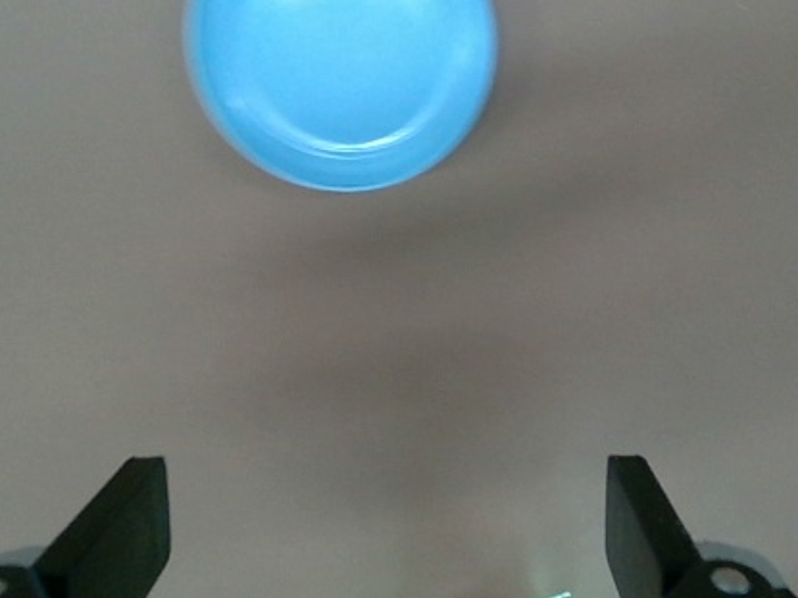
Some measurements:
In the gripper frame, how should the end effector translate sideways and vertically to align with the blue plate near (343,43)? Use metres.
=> Left 0.053 metres and up 0.132 metres.
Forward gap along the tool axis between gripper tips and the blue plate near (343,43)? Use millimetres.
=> 352 millimetres.
